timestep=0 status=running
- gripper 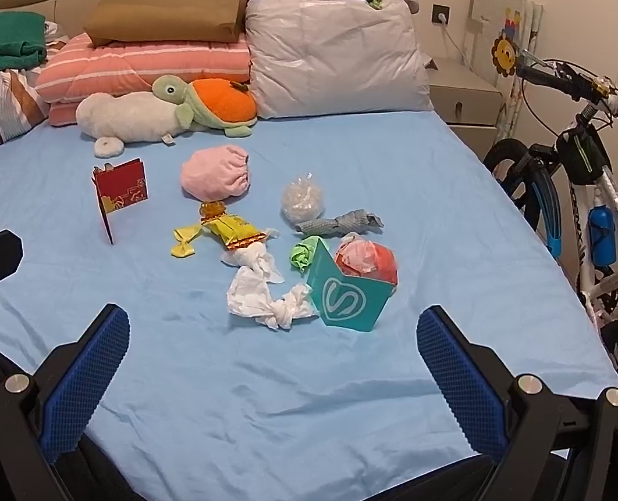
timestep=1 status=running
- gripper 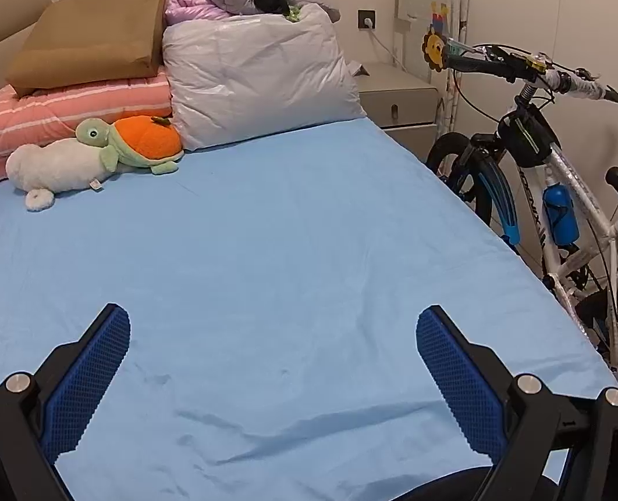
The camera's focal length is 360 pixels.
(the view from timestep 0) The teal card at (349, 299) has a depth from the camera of 16.4 inches.
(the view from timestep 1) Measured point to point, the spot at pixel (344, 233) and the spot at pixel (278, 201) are 5.7 inches apart.
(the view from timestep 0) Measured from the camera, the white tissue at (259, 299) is 17.2 inches away.
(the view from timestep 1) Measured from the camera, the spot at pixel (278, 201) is 25.5 inches away.
